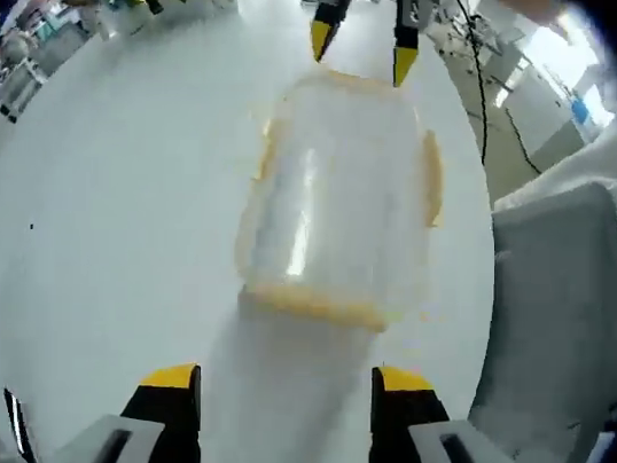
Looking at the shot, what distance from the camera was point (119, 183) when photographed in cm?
20.3

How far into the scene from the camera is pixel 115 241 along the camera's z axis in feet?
0.596

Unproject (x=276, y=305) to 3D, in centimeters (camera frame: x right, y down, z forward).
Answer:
(-2.4, 5.6, 17.9)

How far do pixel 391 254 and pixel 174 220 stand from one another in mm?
194

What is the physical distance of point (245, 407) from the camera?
0.147 metres

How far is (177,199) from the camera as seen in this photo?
202mm

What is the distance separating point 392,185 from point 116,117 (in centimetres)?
37.8

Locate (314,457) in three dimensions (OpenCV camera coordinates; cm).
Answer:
(1.0, 18.4, 13.4)

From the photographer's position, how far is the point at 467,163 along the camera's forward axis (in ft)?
0.842

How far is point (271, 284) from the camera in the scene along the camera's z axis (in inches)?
7.24

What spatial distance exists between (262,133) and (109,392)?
303 mm

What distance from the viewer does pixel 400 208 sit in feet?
0.721

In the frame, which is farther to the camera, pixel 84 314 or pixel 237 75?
pixel 237 75

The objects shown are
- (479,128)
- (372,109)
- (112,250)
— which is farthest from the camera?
(479,128)

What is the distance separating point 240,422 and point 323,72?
0.404 meters

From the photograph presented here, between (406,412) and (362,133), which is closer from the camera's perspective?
(406,412)

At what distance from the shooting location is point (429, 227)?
0.217m
